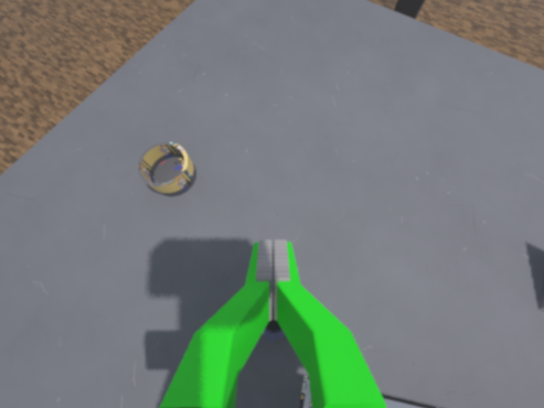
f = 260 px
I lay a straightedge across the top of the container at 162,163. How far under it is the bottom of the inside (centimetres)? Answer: 1.7 cm
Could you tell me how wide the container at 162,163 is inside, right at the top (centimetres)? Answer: 2.8 cm
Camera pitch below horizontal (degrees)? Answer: 73 degrees
